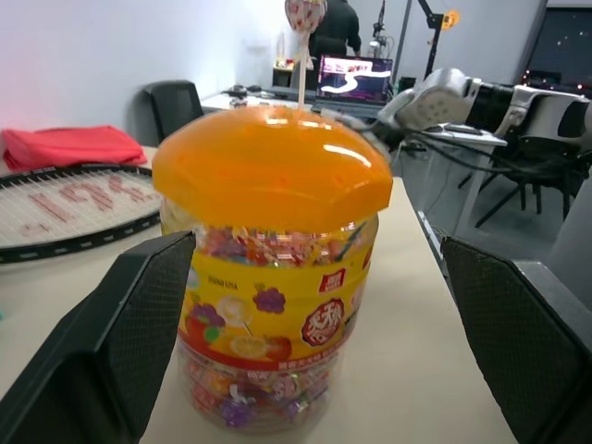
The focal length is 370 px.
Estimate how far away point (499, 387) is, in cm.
7.5
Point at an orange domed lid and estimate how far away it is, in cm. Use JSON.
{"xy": [270, 166], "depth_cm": 15.9}
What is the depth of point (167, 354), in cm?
8.2
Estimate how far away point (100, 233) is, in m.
0.414
